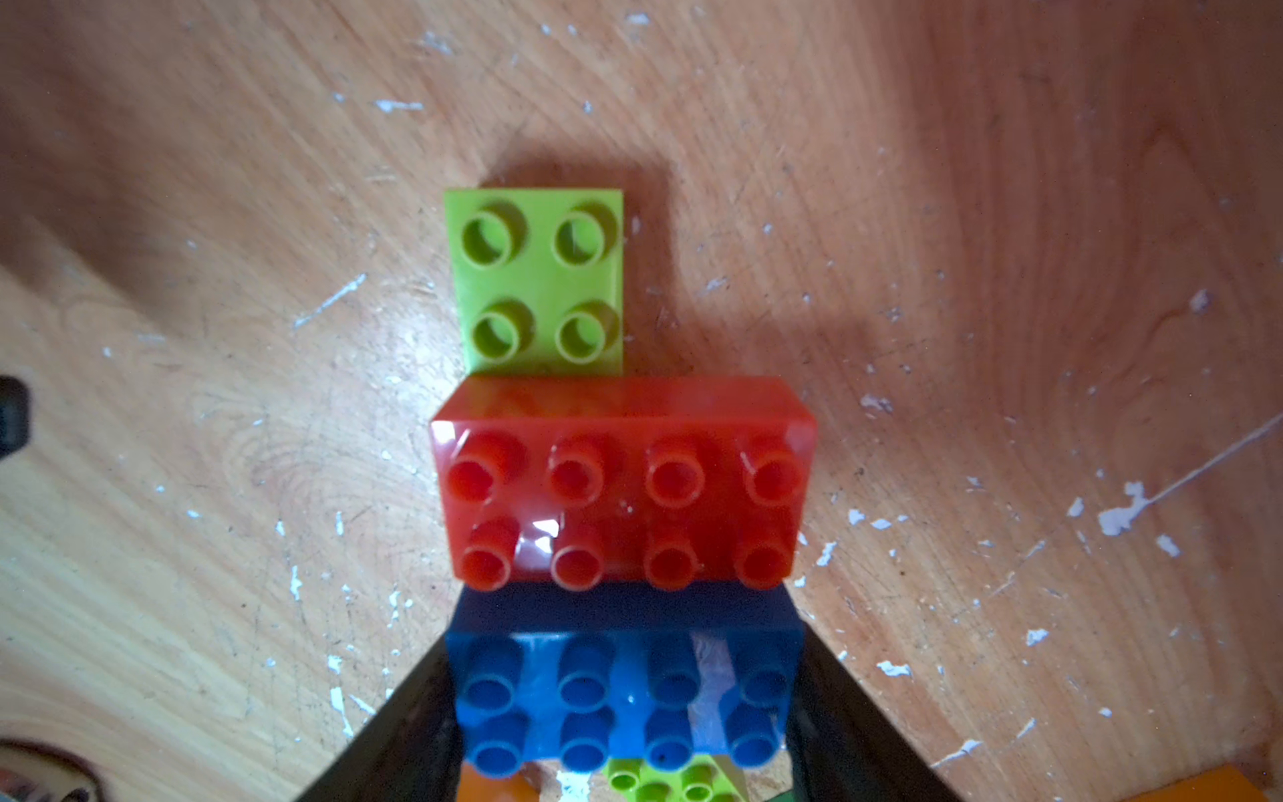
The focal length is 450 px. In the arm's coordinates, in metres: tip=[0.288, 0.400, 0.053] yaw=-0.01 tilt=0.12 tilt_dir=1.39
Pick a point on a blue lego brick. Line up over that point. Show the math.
Blue lego brick: pixel (621, 670)
Spot straight below the gripper: (629, 536)
Gap right in the image ≈ -0.001 m
Gap up in the image ≈ 0.010 m, ignoring height (the point only appears below the landing spot because of the viewpoint)
Image right, in the arm's axes = (cos(yaw), sin(yaw)) = (cos(-0.01), sin(-0.01)) = (1.000, -0.010)
Image up, in the arm's axes = (-sin(yaw), cos(yaw)) = (0.010, 1.000)
Move = gap right · image right + gap up · image up = -0.001 · (1.000, -0.010) + 0.010 · (0.010, 1.000) = (-0.001, 0.010) m
Goal = tip + move = (0.288, 0.400) + (-0.001, 0.010) = (0.287, 0.410) m
Distance to move = √((-0.001)² + 0.010²) = 0.010 m
Lined up to begin with (within 0.02 m)? 0.010 < 0.02, so yes
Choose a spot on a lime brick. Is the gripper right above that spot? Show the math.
Lime brick: pixel (536, 243)
Spot straight below the gripper: (629, 536)
Gap right in the image ≈ -0.017 m
Gap up in the image ≈ 0.076 m
Image right, in the arm's axes = (cos(yaw), sin(yaw)) = (cos(-0.01), sin(-0.01)) = (1.000, -0.010)
Image up, in the arm's axes = (-sin(yaw), cos(yaw)) = (0.010, 1.000)
Move = gap right · image right + gap up · image up = -0.017 · (1.000, -0.010) + 0.076 · (0.010, 1.000) = (-0.016, 0.076) m
Goal = tip + move = (0.288, 0.400) + (-0.016, 0.076) = (0.272, 0.476) m
Distance to move = √((-0.016)² + 0.076²) = 0.078 m
Lined up (within 0.02 m)? 0.078 ≥ 0.02, so no
